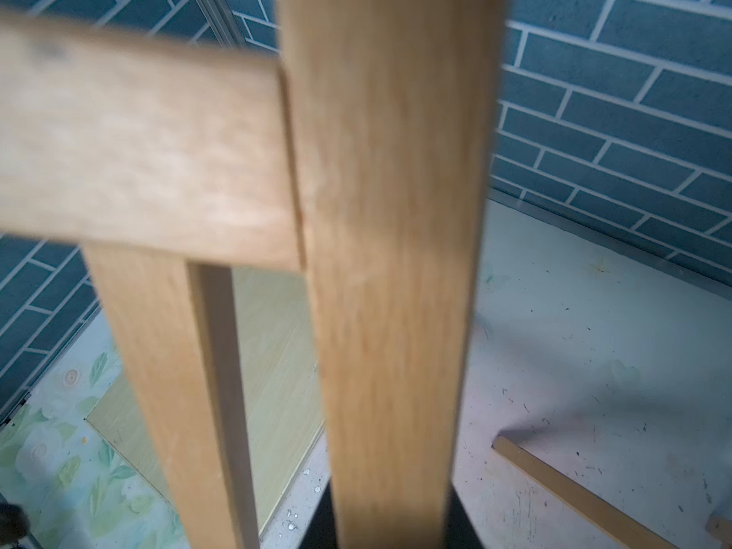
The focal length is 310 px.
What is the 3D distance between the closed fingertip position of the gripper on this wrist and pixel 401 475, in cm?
4.6

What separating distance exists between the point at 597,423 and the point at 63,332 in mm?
825

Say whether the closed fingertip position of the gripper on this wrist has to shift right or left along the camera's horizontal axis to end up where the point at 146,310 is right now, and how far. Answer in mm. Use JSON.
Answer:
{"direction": "left", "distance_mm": 45}

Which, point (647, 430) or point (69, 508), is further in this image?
point (69, 508)

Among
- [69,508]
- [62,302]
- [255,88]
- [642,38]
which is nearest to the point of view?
[255,88]

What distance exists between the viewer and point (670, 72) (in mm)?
283

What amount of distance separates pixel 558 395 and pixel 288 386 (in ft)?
1.166

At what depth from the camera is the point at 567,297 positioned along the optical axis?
421 mm

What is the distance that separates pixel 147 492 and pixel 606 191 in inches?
28.66

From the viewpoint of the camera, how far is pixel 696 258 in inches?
15.60

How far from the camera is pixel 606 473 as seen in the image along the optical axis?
1.115 ft

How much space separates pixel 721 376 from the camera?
355mm

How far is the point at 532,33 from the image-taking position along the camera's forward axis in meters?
0.332

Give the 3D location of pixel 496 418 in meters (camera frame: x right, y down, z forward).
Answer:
(0.168, 0.172, 0.381)

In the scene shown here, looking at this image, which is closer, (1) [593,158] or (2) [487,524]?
(2) [487,524]

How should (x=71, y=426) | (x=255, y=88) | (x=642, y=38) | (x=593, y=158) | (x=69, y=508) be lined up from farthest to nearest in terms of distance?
(x=71, y=426)
(x=69, y=508)
(x=593, y=158)
(x=642, y=38)
(x=255, y=88)

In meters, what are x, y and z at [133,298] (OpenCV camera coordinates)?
(-0.041, 0.004, 0.057)

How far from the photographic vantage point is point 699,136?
303mm

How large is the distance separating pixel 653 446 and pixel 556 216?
0.307 m

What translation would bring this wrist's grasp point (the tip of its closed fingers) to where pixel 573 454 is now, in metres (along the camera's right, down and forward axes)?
(0.245, 0.149, 0.258)

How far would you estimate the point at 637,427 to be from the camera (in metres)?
0.351

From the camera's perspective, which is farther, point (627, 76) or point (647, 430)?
point (647, 430)

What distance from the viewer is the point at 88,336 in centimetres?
52.2

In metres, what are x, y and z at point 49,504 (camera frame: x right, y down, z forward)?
(-0.431, 0.293, 0.433)

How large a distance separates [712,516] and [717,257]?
0.287 meters

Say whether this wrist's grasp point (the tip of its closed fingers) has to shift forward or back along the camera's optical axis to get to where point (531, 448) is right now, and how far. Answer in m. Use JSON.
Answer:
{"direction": "forward", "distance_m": 0.269}

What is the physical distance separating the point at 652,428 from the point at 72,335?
0.888 m
